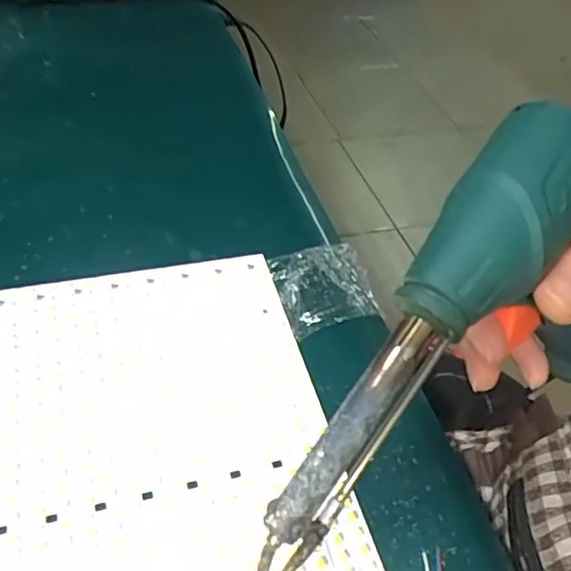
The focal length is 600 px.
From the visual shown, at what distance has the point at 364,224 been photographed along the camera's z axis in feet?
4.812

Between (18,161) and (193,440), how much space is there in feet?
0.754

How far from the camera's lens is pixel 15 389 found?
0.268 meters

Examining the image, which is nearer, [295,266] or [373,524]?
[373,524]

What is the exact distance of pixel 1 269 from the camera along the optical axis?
1.047ft

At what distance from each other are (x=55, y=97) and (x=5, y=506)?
11.97 inches

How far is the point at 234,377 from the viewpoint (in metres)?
0.282

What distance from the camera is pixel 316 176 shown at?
157.6cm

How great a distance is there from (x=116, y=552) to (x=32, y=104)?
32.6cm

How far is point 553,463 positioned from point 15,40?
0.480 metres

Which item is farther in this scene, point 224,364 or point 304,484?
point 224,364

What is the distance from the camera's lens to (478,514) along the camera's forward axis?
245 mm

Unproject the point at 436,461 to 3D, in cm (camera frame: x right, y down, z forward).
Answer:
(6.6, 7.7, 25.9)

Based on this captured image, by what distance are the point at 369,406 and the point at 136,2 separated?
467 millimetres

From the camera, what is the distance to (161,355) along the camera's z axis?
0.942 ft

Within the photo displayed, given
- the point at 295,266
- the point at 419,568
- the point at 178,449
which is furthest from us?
the point at 295,266

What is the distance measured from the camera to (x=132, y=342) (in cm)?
29.0

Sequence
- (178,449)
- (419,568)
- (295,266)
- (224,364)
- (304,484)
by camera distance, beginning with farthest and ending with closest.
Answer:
(295,266), (224,364), (178,449), (419,568), (304,484)

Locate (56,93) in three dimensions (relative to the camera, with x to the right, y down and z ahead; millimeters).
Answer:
(-163, -136, 441)

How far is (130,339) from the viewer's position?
29.0 cm

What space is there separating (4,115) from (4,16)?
0.138 metres

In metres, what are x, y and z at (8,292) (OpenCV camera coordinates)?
(-0.137, 0.004, 0.303)

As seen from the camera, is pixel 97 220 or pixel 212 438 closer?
pixel 212 438
